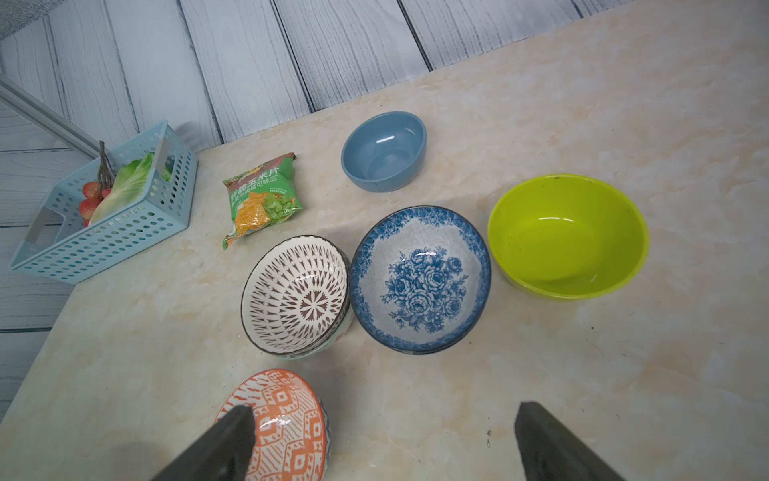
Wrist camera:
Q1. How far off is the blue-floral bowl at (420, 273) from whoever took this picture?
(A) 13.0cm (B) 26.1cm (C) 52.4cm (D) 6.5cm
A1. (B)

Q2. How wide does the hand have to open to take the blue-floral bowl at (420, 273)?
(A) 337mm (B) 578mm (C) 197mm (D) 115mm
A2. (D)

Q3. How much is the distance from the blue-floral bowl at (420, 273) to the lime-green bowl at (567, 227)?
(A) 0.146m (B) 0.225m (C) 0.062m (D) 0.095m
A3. (A)

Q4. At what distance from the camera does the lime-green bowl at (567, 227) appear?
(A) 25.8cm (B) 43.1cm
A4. (A)

